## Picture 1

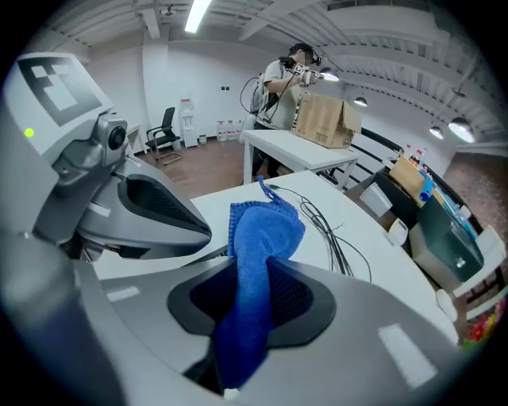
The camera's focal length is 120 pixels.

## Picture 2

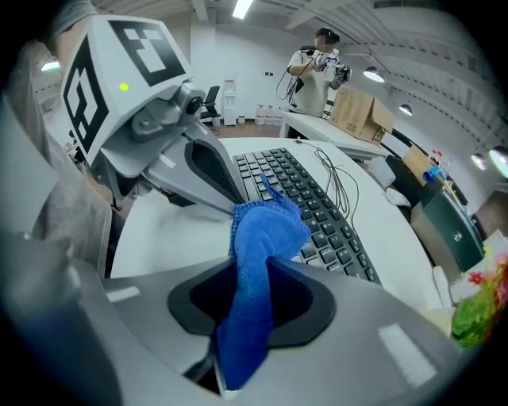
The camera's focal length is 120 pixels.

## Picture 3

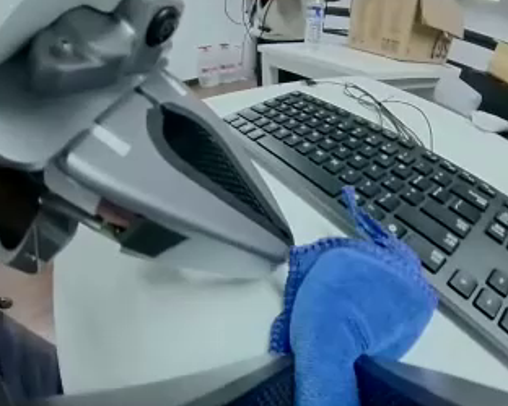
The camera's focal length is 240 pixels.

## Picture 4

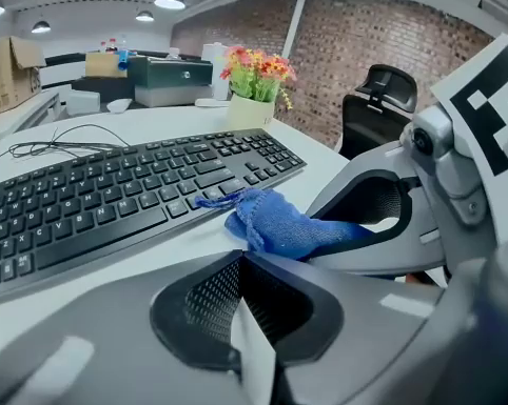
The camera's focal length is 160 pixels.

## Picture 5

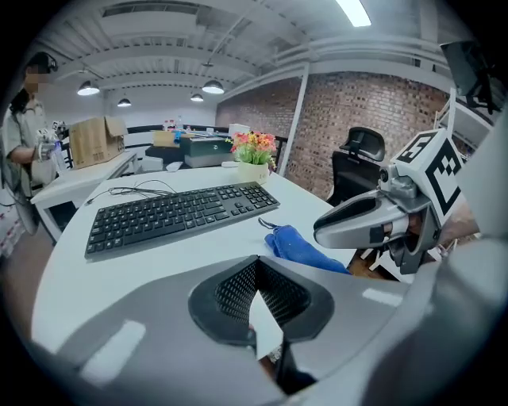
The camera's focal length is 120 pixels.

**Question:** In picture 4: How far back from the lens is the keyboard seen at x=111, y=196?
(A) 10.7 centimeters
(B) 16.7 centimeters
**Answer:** (A)

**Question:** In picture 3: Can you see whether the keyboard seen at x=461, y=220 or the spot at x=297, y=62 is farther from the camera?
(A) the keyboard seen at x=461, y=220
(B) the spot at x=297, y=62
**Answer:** (B)

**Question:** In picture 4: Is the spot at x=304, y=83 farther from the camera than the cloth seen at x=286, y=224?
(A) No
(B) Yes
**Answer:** (B)

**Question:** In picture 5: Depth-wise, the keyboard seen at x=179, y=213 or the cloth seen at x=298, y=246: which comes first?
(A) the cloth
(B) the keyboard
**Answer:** (A)

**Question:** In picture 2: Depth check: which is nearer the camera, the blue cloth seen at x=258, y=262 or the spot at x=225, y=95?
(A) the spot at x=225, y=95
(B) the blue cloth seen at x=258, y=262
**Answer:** (B)

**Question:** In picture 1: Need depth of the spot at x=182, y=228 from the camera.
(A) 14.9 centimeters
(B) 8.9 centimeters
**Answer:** (B)

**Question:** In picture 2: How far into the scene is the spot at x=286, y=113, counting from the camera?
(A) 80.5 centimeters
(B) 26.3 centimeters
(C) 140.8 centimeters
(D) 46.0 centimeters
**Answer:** (A)

